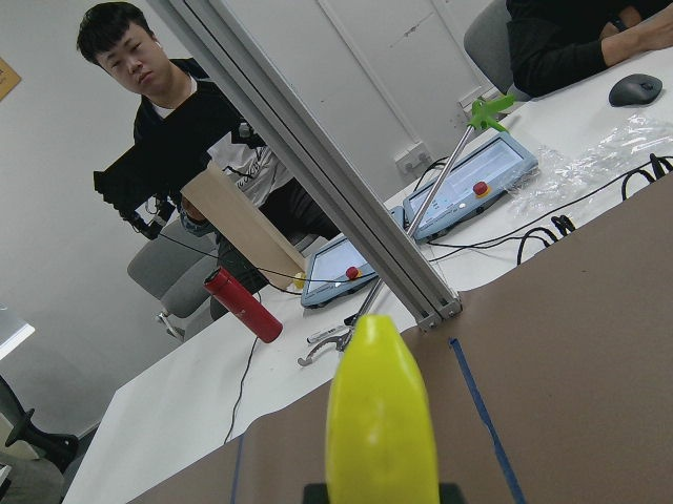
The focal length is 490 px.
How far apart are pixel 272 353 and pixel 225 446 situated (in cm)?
35.0

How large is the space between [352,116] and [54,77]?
1423 mm

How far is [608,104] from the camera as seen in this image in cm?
101.9

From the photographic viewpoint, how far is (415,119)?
8.176ft

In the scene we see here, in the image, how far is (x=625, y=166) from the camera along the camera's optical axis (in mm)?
837

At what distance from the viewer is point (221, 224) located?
1285 millimetres

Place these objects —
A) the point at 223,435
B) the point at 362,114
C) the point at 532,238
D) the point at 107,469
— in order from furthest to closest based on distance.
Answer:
the point at 362,114 → the point at 107,469 → the point at 223,435 → the point at 532,238

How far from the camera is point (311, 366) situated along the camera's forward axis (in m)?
1.02

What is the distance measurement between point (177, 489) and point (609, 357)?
70.7 centimetres

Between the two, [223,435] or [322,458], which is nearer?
[322,458]

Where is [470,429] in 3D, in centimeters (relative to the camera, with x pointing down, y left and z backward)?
(20.2, -14.9, -54.4)

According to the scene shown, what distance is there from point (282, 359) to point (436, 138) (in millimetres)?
1777

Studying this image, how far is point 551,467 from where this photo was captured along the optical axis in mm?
457

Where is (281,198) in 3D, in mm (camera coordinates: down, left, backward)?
(-180, 197, -1699)

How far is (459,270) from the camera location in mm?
936

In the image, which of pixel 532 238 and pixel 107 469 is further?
pixel 107 469

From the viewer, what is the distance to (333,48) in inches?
90.93

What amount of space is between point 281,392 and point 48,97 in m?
2.07

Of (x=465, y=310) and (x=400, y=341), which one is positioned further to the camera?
(x=465, y=310)

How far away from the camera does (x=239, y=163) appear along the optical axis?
1.67 meters

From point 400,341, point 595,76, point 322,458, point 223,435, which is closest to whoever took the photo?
point 400,341

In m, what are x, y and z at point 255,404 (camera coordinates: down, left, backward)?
(0.334, 0.179, -1.050)

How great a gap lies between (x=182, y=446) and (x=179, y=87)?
100.7cm
